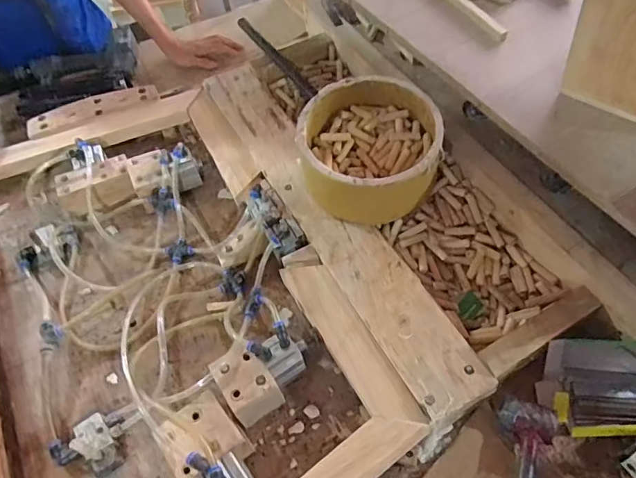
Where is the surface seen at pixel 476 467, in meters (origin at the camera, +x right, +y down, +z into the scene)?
(0.199, 0.286, 0.602)

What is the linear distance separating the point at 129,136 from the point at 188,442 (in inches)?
24.92

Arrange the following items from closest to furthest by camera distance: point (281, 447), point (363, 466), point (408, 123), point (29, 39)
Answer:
point (363, 466) → point (281, 447) → point (408, 123) → point (29, 39)

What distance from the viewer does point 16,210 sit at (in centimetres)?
93.4

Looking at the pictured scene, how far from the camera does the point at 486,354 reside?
61.6cm

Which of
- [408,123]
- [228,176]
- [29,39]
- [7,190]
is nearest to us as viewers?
[408,123]

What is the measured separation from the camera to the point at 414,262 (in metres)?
0.752

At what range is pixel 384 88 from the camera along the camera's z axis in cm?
79.4

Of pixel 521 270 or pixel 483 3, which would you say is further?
pixel 483 3

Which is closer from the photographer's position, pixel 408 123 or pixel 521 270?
pixel 521 270

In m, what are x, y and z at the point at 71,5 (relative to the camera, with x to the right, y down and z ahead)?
(-0.562, -0.533, 1.173)

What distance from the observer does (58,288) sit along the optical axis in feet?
2.707

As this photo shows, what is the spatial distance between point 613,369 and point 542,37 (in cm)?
54.9

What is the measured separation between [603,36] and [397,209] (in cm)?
36.4

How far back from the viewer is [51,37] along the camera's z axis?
1145 mm

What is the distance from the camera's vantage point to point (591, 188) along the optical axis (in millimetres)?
614

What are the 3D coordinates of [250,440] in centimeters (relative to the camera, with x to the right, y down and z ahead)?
(-8.7, 26.5, 65.5)

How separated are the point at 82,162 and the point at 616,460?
0.937 metres

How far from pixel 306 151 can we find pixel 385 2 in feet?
1.224

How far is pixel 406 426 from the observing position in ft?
1.948

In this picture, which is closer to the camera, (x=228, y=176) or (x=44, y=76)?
(x=228, y=176)

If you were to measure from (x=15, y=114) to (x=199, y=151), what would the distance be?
0.428 m

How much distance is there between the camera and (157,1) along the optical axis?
8.440ft
